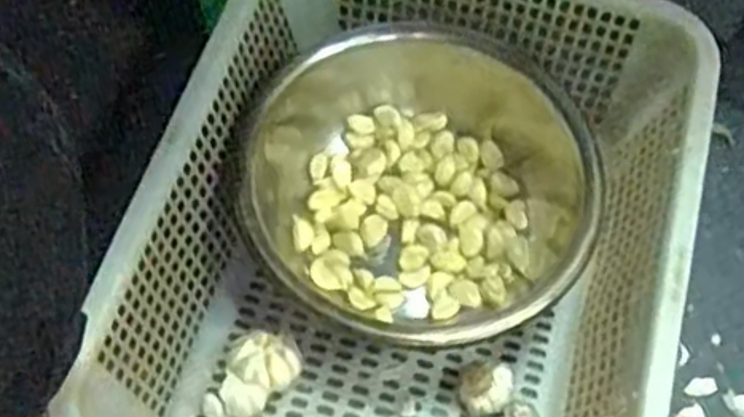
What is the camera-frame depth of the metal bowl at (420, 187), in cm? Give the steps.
Edge pixels: (237, 187), (603, 187)
True span parallel to the image plane ≈ 29.2 cm
Span in pixels = 603 - 237 = 366 px
Focal length ≈ 940 px
Depth = focal length × true span / span in pixels = 940 × 29.2 / 366 = 75.0 cm
